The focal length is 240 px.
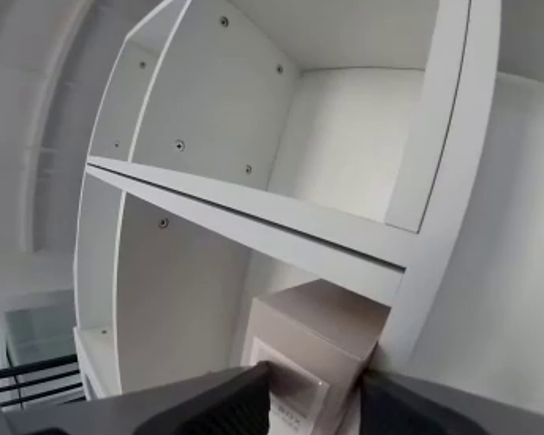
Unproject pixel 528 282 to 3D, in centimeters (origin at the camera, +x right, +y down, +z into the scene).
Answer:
(31.8, 7.0, 18.6)

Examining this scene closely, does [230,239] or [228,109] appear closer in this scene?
[228,109]

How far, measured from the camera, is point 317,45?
35.8cm

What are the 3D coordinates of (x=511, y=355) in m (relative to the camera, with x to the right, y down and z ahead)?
(0.306, 0.171, 0.179)

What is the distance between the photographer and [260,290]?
45.4 centimetres

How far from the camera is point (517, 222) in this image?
0.208 m

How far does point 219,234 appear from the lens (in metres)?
0.409

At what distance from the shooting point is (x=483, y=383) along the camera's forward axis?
7.62 inches

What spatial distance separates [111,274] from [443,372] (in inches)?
29.18

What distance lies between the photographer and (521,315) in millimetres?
184

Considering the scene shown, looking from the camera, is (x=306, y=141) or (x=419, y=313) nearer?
(x=419, y=313)

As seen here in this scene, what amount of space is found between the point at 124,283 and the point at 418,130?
1.183ft

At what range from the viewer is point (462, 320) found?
0.233 metres

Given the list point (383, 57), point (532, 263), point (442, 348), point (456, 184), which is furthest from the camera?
point (383, 57)

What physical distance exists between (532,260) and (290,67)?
50.1 centimetres

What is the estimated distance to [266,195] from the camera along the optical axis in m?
0.138

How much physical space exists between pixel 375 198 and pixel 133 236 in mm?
340

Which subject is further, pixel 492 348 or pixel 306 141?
pixel 306 141

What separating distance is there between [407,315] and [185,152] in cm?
33.3

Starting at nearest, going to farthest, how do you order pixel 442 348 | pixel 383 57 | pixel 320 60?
pixel 442 348 < pixel 383 57 < pixel 320 60

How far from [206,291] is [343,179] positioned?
0.993 ft

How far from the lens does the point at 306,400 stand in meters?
0.087

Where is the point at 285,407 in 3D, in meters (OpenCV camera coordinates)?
(0.003, 0.089, 0.092)
